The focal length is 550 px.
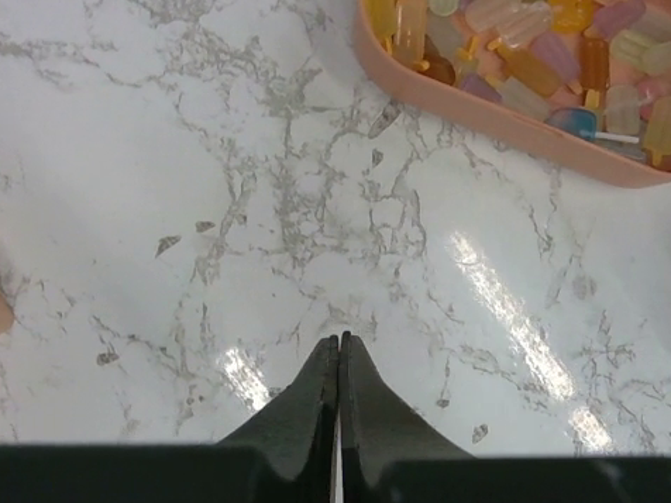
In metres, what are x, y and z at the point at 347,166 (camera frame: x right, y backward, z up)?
(0.006, -0.280, 0.042)

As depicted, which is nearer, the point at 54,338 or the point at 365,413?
the point at 365,413

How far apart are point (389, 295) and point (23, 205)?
0.184 meters

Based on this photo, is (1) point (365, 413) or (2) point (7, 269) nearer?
(1) point (365, 413)

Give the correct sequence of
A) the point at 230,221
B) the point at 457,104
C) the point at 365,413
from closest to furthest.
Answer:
the point at 365,413 < the point at 457,104 < the point at 230,221

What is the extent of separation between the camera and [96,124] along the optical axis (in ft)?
0.897

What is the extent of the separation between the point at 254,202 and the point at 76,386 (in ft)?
0.410

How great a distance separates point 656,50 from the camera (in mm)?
280

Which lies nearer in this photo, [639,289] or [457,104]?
[457,104]

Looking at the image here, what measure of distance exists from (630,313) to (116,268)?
10.41 inches

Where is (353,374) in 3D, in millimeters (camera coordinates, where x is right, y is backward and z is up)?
(4, -110, -25)

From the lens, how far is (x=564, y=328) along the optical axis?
283 mm

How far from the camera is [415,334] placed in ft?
0.913

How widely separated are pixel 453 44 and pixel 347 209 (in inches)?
3.59

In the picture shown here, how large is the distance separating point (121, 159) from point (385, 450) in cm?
23.9

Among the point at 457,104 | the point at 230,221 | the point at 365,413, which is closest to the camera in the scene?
the point at 365,413

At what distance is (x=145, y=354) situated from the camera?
0.884 feet

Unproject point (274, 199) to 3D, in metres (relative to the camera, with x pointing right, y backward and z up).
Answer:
(-0.030, -0.277, 0.026)

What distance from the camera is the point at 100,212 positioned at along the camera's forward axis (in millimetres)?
271

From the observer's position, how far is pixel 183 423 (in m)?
0.269

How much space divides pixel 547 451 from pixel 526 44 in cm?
20.9

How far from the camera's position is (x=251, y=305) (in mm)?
274

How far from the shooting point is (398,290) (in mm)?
279
